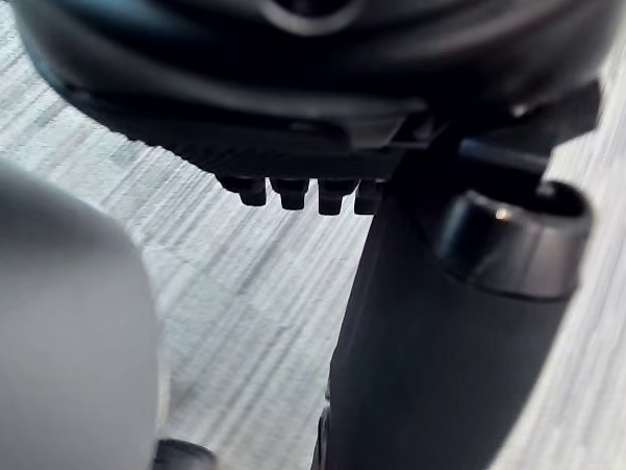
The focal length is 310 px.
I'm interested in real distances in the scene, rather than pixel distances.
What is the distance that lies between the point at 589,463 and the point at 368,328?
3.650ft

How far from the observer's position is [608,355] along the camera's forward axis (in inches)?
31.72

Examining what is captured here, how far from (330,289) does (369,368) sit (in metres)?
0.54

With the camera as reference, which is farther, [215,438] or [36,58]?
[215,438]

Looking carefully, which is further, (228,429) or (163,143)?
(228,429)

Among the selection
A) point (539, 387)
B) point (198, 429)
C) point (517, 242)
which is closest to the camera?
point (517, 242)

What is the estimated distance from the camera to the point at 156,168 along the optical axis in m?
0.54

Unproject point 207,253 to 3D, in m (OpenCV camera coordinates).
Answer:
(-0.181, 0.033, 0.538)

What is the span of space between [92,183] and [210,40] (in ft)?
1.91

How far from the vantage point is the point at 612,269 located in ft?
2.82

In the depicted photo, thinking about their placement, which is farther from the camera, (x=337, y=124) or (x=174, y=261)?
(x=174, y=261)

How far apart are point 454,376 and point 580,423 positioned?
1044mm

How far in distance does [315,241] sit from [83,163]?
1.310 feet

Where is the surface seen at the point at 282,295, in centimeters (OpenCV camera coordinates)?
(-5.5, 11.1, 56.2)

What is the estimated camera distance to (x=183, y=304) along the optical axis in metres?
0.51

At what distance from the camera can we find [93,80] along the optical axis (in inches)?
1.66

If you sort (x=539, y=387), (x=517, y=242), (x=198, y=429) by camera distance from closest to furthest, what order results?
(x=517, y=242)
(x=198, y=429)
(x=539, y=387)

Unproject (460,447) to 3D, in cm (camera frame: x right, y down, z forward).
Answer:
(2.9, 4.2, 5.8)

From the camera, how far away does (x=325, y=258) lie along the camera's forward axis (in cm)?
59.9

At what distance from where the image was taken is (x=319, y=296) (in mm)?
583

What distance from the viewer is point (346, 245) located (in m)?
0.62

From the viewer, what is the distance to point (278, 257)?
0.57 meters

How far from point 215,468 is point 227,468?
0.02 metres
